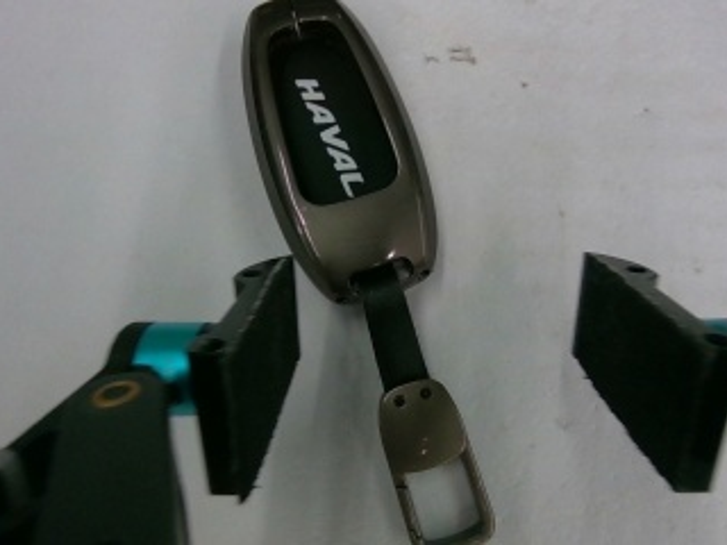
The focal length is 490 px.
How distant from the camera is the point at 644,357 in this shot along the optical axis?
0.080 metres

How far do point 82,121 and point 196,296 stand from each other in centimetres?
6.4

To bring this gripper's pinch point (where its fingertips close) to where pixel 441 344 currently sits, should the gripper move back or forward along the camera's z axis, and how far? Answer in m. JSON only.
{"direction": "forward", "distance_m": 0.021}

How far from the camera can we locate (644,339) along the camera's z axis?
0.079 m

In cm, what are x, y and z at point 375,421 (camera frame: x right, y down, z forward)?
(0.3, 3.9, 13.0)

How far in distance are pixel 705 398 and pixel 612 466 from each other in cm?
6.9

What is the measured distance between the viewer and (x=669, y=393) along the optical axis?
0.074 meters

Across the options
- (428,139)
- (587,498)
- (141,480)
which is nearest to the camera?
(141,480)

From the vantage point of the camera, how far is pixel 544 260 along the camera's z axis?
0.137 meters

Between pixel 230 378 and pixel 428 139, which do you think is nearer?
pixel 230 378

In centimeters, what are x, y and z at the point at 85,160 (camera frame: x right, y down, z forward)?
(-8.0, -3.2, 14.5)

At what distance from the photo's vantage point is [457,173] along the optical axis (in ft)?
0.468

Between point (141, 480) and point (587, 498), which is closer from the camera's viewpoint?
point (141, 480)

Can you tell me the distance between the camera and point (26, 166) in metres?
0.145

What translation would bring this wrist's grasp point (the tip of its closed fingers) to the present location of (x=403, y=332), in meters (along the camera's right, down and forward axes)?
(-0.004, 0.007, 0.012)

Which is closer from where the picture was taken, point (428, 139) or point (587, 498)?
point (587, 498)

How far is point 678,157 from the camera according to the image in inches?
5.63

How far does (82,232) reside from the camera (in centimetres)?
14.1

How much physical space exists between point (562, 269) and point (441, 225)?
0.036 m

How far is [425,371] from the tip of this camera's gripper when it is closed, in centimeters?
2.0

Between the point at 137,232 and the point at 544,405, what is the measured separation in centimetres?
12.1

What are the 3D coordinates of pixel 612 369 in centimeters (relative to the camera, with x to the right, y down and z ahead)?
(4.6, 1.8, 8.9)

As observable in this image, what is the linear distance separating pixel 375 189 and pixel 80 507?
0.094 m

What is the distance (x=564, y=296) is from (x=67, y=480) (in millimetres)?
122

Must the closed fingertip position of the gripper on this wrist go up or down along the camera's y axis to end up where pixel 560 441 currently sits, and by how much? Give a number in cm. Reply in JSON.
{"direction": "down", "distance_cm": 3.6}

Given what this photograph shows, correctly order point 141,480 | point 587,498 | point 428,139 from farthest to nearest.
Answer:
1. point 428,139
2. point 587,498
3. point 141,480

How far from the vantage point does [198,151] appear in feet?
0.476
